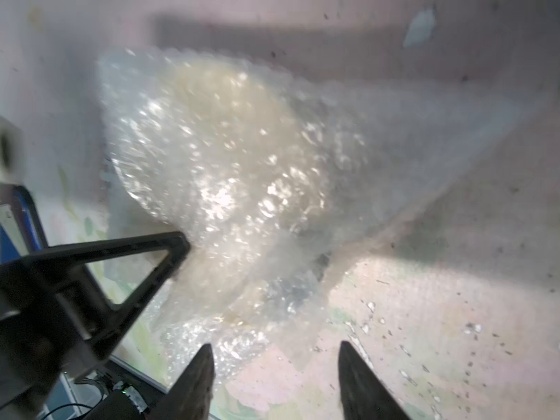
<question>How far is the cream-yellow dinner plate at [222, 109] from where the picture was taken in cm? Number only.</question>
<answer>11.0</answer>
<question>How far from the camera would you say the point at [526, 345] is in cm? Number only.</question>
<answer>11.3</answer>
<question>How far back from the lens is the point at [276, 372] in cm? Number only.</question>
<answer>19.0</answer>
<question>How far is the point at [146, 177] from where the picture was taken in cm? Number only.</question>
<answer>13.3</answer>
